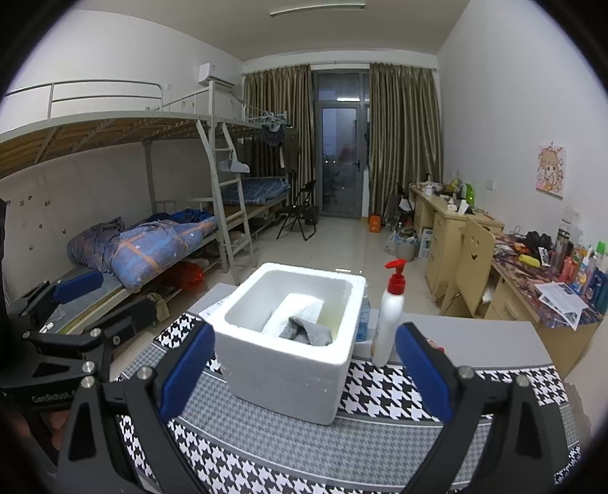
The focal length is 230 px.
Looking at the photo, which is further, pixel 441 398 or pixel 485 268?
pixel 485 268

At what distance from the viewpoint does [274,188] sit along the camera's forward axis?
3391 mm

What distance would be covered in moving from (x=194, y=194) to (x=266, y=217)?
110.1 centimetres

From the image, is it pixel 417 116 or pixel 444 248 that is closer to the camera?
pixel 444 248

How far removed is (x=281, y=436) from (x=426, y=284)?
2124 millimetres

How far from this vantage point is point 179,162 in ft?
8.178

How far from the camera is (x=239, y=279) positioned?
2.160 metres

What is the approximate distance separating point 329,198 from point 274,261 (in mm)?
1963

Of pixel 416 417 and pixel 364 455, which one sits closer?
pixel 364 455

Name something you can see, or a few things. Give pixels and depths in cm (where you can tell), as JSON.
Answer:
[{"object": "grey sock", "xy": [309, 333], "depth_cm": 29.6}, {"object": "white foam box", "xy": [289, 376], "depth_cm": 23.7}, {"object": "white cloth", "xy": [295, 312]}]

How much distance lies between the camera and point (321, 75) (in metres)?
3.067

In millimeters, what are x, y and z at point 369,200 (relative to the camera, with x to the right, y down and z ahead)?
(1057, -948, 3598)

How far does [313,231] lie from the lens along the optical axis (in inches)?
131.75

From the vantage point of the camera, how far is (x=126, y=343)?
1.251 meters

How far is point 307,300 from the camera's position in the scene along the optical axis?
0.378 m

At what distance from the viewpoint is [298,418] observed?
28.7 centimetres

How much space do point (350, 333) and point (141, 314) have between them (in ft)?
0.667

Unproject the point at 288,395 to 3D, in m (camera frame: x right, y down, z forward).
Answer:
(-0.020, 0.172, 0.258)
